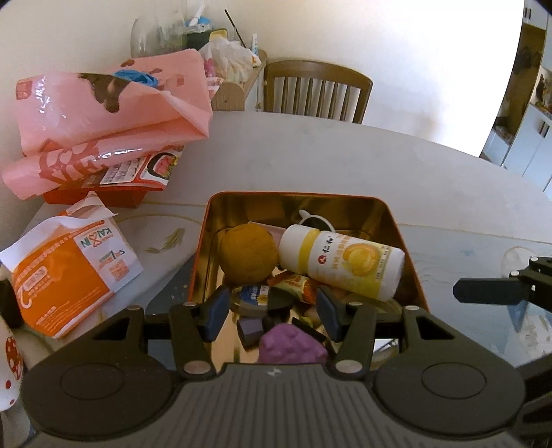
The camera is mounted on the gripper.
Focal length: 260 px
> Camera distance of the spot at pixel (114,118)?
19.6 cm
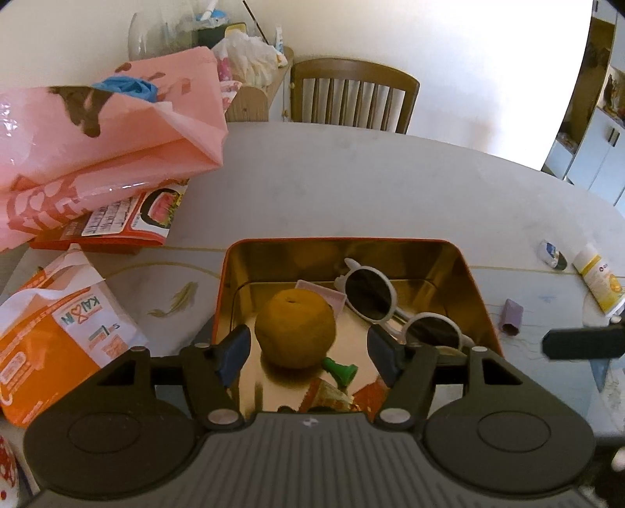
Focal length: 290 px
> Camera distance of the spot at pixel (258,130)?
45.8 cm
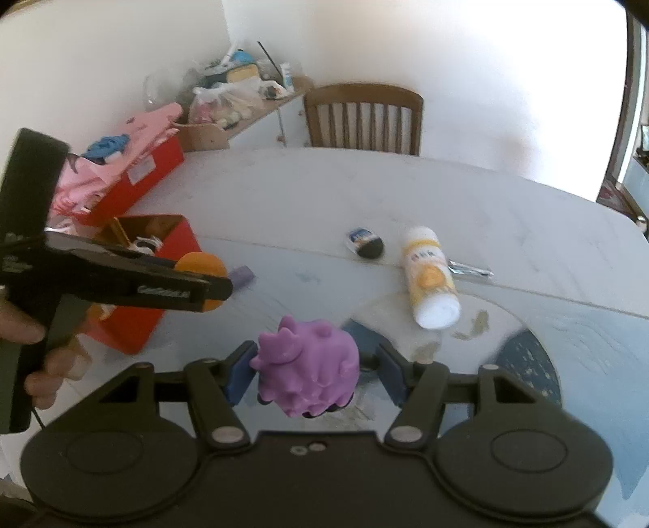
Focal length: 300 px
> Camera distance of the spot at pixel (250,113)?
76.4 cm
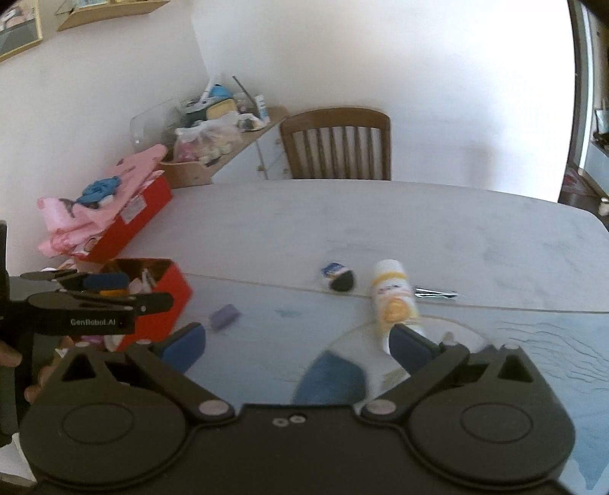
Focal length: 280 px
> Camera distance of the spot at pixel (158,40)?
74.9 cm
